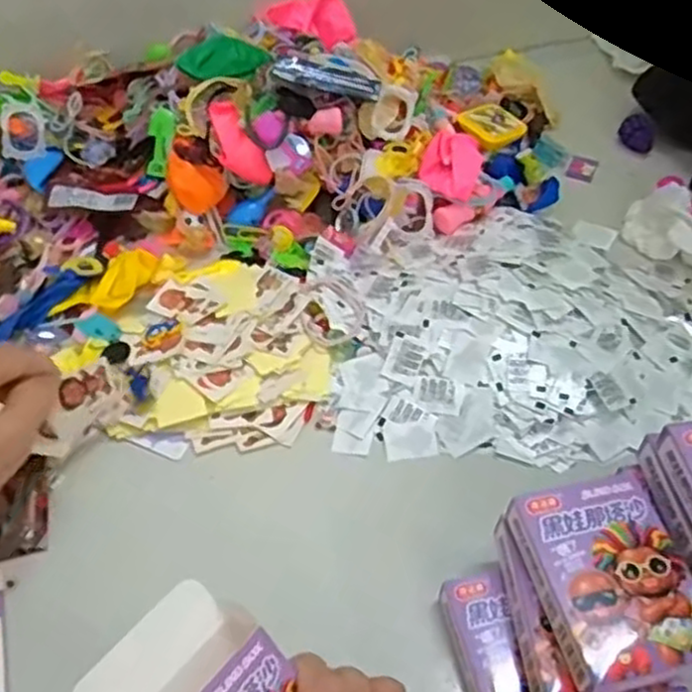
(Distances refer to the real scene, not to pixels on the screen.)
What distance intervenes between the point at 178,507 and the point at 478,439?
0.187 metres

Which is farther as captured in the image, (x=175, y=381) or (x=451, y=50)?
(x=451, y=50)

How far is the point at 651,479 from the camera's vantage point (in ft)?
1.239

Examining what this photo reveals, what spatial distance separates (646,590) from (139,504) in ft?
0.932

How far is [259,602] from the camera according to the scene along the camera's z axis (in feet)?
1.400

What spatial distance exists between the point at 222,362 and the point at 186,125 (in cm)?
19.0

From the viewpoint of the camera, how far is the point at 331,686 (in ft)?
1.033

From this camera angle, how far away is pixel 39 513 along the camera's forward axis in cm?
43.3

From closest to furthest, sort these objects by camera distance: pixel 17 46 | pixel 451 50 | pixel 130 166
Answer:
pixel 130 166, pixel 17 46, pixel 451 50

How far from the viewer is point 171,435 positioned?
1.513 feet

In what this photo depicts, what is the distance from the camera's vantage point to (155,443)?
461mm

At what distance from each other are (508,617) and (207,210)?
1.174 ft

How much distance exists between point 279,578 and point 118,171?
1.153 feet

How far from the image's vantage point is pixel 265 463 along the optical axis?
1.502 ft

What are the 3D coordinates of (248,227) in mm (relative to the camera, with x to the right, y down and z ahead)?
(-75, -91, 565)

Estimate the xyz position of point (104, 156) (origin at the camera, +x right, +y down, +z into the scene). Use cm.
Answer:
(-19.5, -15.3, 59.4)

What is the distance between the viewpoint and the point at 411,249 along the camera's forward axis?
546 mm

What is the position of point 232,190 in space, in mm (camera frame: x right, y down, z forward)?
(-88, -121, 574)

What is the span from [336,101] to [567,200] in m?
0.225

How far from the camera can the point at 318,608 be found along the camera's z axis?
1.386ft

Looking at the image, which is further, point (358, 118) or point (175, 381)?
point (358, 118)

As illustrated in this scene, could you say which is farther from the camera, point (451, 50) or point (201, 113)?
point (451, 50)

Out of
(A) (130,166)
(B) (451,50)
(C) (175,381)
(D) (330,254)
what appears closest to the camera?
(C) (175,381)
